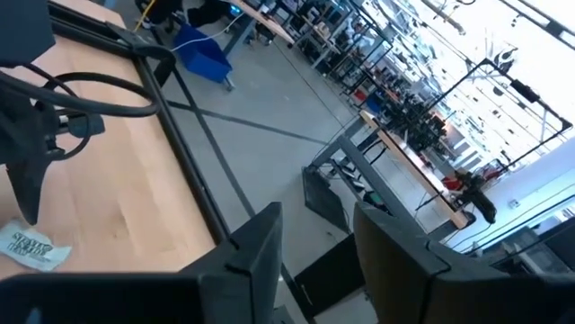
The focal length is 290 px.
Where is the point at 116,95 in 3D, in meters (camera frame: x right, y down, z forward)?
(-0.290, -0.113, 0.484)

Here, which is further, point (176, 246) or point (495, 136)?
point (495, 136)

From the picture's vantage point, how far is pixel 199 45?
2.790m

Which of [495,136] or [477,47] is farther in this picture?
[477,47]

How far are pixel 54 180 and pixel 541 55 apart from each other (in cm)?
468.4

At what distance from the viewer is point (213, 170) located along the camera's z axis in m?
2.058

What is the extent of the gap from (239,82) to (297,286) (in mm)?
2504

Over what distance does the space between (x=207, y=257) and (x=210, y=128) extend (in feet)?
8.015

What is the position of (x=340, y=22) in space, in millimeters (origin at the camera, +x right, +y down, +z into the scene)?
(835, -2318, 4750)

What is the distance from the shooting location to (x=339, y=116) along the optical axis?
5027 mm

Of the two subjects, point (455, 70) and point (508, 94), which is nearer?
point (508, 94)

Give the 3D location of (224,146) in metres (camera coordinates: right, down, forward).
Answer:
(-0.526, -0.140, 2.357)

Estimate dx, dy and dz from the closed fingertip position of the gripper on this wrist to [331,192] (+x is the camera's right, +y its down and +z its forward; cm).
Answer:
(45.0, 29.6, 309.4)

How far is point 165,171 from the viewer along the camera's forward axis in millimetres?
450

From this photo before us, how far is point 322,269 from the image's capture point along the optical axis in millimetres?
1686

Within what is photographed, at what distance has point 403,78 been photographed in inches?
170.35

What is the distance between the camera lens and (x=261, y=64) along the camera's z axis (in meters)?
4.557

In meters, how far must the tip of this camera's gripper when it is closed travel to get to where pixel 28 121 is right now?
0.217

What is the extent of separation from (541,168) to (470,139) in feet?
2.523

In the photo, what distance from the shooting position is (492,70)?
343.6cm

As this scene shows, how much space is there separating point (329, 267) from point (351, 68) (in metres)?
3.901

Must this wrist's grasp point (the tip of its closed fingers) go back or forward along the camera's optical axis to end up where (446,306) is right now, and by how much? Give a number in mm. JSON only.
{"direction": "back", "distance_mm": 55}

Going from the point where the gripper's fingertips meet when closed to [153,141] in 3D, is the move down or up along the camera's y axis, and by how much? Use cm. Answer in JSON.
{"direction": "up", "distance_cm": 5.4}

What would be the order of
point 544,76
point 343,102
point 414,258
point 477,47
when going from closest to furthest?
1. point 414,258
2. point 544,76
3. point 477,47
4. point 343,102

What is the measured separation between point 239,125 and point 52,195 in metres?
2.504

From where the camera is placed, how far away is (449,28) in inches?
157.89

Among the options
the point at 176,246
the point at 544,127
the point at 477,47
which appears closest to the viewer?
the point at 176,246
